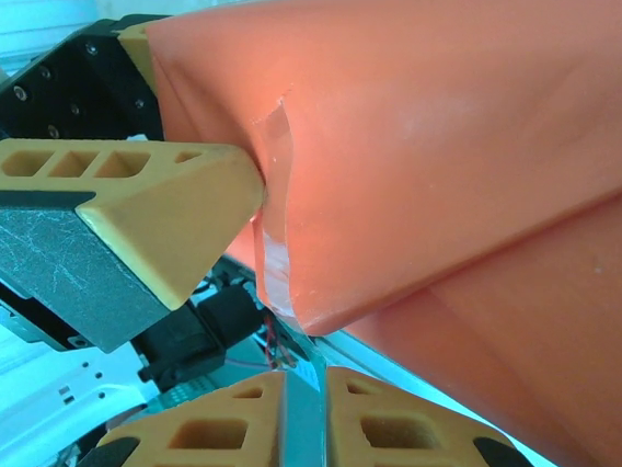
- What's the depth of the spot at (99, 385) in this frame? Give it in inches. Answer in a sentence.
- The spot at (99, 385) is at a depth of 15.1 in.
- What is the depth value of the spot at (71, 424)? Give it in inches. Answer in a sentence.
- The camera is separated from the spot at (71, 424) by 14.6 in.
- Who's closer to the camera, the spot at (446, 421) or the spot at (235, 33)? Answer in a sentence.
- Between the spot at (446, 421) and the spot at (235, 33), the one that comes first in depth is the spot at (446, 421).
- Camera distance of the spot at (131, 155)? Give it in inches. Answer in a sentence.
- The z-distance from the camera to the spot at (131, 155) is 4.0 in.
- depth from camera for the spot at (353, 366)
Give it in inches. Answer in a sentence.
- The range from the camera to the spot at (353, 366) is 16.2 in.
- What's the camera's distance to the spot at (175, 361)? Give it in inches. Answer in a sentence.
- From the lens, the spot at (175, 361) is about 16.2 in away.
